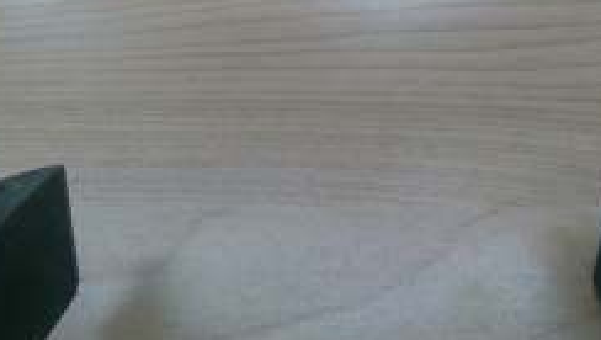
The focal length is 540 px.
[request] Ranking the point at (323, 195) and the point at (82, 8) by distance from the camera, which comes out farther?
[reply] The point at (82, 8).
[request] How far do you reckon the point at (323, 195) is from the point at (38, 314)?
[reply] 57 mm.
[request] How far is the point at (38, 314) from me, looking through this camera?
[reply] 76 mm.
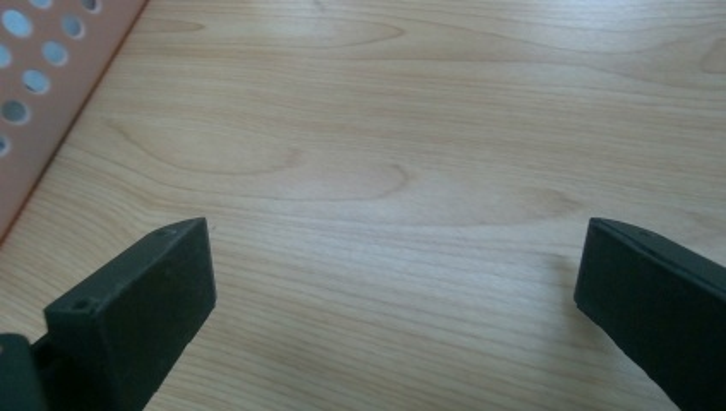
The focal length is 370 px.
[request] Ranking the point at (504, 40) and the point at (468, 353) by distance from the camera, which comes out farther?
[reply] The point at (504, 40).
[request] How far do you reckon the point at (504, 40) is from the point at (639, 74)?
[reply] 45 mm.
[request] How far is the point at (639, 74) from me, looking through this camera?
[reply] 119 mm.
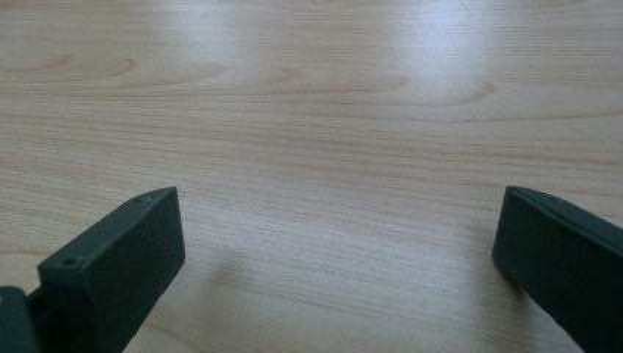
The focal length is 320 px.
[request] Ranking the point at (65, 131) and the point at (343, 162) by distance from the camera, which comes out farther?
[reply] The point at (65, 131).
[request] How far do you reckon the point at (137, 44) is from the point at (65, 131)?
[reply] 59 mm.
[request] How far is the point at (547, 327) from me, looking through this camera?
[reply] 85 mm.
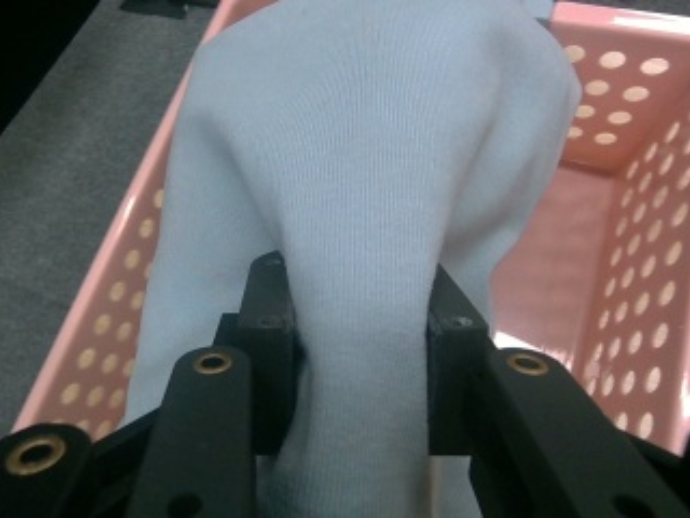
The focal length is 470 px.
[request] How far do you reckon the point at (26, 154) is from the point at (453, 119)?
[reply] 1219 mm.
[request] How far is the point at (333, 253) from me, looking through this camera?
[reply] 77 mm.
